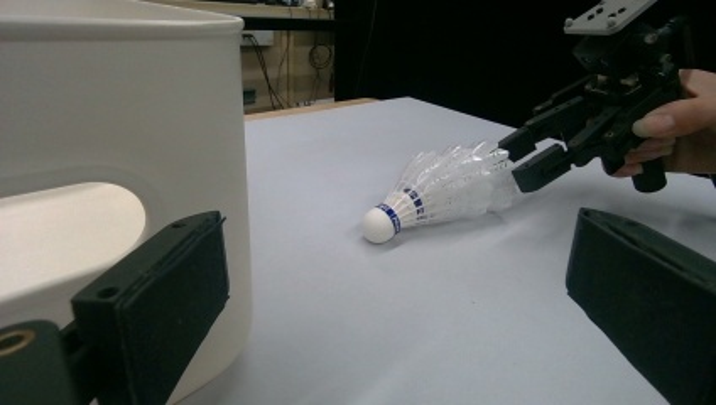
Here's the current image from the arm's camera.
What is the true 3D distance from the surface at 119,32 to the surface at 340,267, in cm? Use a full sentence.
As the crow flies, the surface at 119,32 to the surface at 340,267 is 18.7 cm.
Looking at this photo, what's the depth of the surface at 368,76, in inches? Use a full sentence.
The surface at 368,76 appears at a camera distance of 57.9 in.
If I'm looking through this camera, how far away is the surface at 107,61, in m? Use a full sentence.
The surface at 107,61 lies at roughly 0.084 m from the camera.
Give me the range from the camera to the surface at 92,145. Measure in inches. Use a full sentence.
Along the camera's viewing axis, the surface at 92,145 is 3.5 in out.
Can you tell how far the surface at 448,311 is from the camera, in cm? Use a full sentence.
The distance between the lens and the surface at 448,311 is 21.7 cm.
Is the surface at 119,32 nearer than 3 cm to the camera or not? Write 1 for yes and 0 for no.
0
